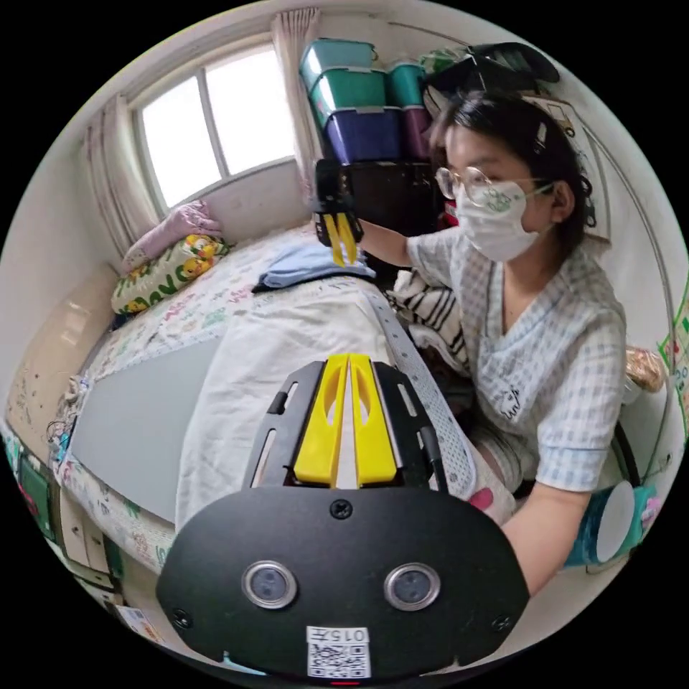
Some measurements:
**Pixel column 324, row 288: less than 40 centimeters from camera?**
No.

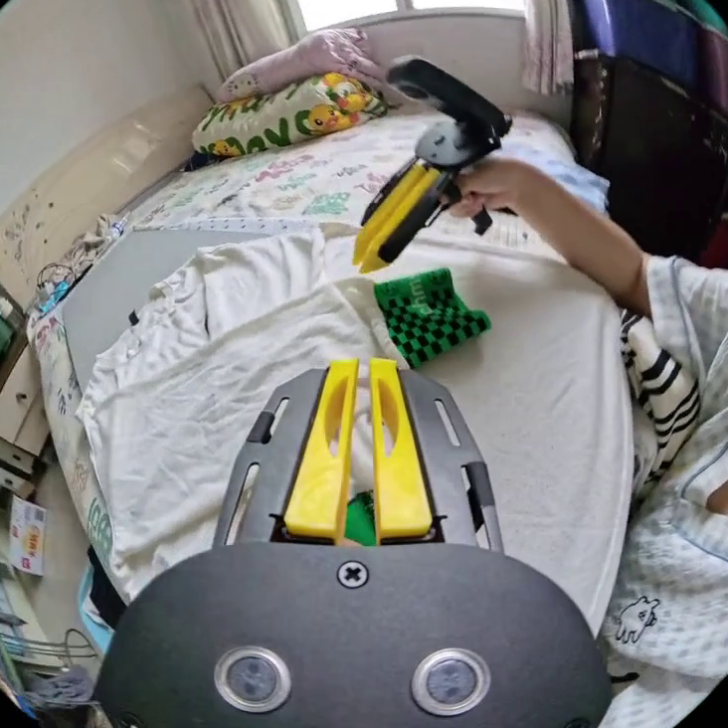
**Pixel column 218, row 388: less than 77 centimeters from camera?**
Yes.

